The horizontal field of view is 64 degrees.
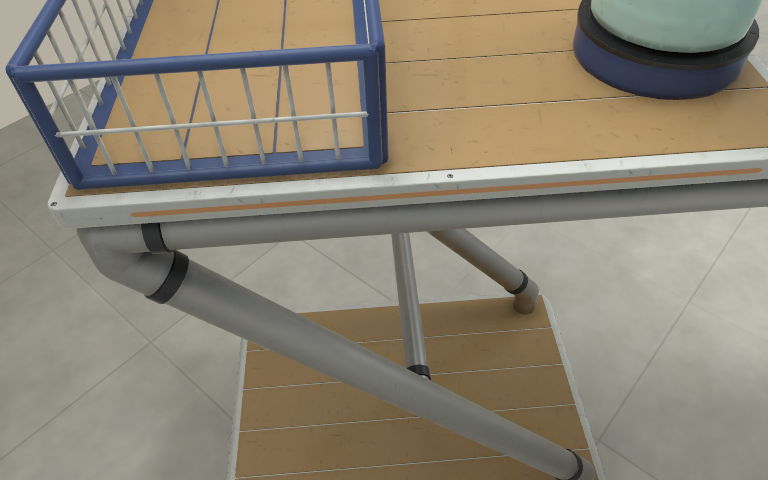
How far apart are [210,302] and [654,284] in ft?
4.49

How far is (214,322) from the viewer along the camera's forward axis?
65.2 cm

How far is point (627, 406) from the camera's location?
1417 mm

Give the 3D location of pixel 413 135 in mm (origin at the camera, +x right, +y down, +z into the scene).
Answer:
(27, -97, 566)

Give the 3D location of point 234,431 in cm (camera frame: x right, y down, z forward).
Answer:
(-30.8, 39.5, 125.8)

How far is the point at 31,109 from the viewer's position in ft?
1.52

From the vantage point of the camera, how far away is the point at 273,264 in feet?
5.71

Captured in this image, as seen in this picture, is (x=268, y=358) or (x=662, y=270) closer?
(x=268, y=358)

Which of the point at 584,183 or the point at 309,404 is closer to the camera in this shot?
the point at 584,183

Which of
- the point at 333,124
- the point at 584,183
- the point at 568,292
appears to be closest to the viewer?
the point at 333,124

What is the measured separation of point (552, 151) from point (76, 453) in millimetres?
1316

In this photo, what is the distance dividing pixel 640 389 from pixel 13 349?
1570mm

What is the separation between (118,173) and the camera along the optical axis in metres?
0.53

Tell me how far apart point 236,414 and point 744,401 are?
115.5 cm

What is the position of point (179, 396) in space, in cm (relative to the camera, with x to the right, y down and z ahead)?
(-49.3, 37.7, 146.9)

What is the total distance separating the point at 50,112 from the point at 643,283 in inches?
60.15

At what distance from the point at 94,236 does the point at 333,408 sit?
32.79 inches

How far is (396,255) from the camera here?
1.02 m

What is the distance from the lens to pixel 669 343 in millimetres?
1527

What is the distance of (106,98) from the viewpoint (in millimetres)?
603

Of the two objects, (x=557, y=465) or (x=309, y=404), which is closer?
(x=557, y=465)

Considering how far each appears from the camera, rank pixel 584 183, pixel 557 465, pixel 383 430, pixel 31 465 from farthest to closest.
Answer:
pixel 31 465 > pixel 383 430 > pixel 557 465 > pixel 584 183

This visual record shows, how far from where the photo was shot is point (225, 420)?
1.42 m
